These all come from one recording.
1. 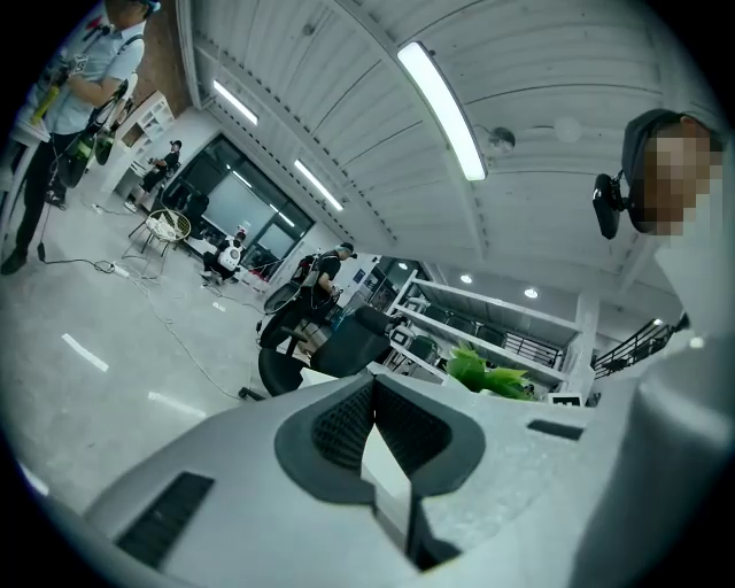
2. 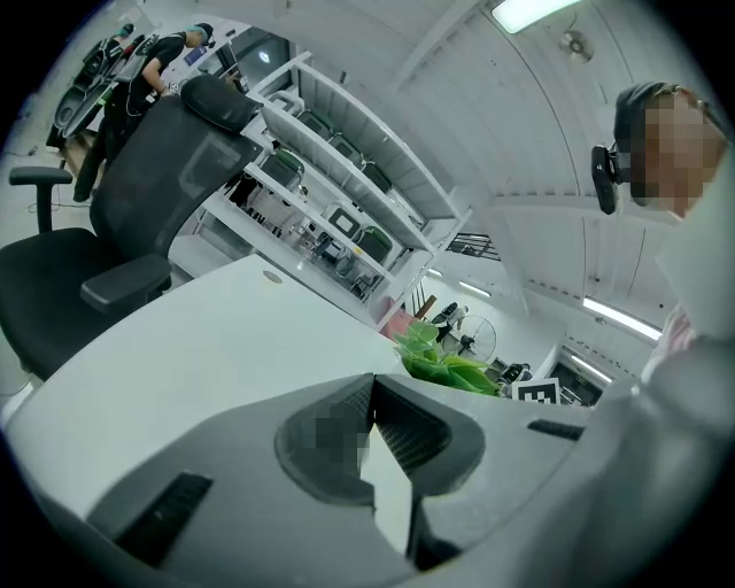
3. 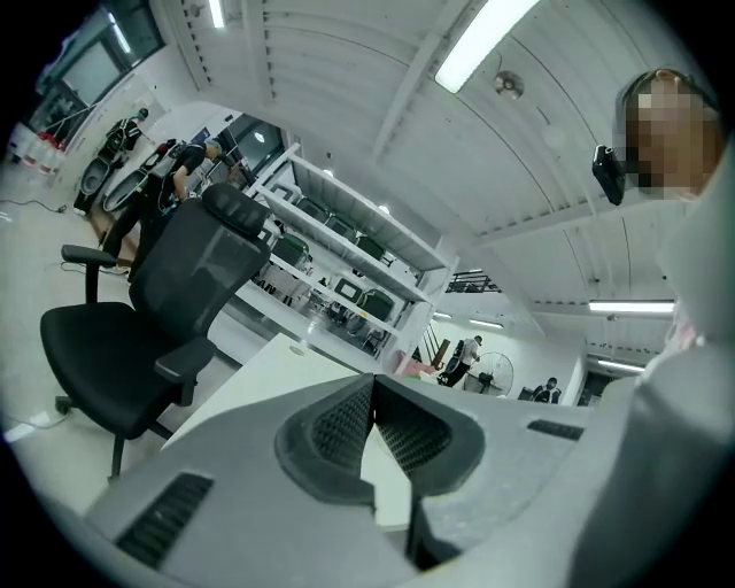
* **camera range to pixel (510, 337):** 3.8 meters
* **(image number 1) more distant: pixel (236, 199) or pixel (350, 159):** Pixel (236, 199)
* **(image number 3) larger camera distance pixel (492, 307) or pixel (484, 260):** Pixel (492, 307)
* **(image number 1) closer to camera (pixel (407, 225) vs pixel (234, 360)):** Pixel (234, 360)
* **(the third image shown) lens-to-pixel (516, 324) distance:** 3.8 meters
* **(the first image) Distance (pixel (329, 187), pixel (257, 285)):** 2.7 meters
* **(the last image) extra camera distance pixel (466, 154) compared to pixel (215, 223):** 0.8 meters
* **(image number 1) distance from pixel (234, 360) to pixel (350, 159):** 3.0 meters
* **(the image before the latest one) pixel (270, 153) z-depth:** 1.0 meters
